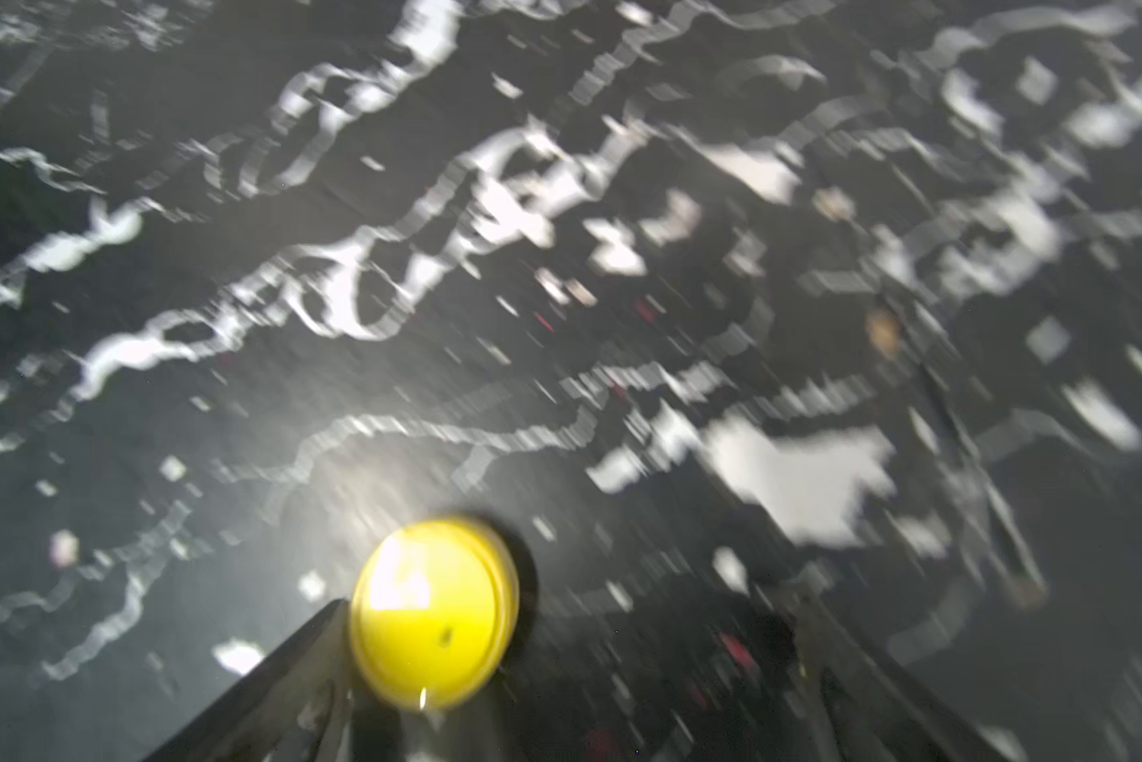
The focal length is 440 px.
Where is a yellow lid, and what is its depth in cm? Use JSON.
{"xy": [436, 590], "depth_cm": 7.5}
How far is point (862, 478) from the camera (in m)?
0.09
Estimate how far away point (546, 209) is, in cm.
10.4
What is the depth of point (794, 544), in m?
0.09
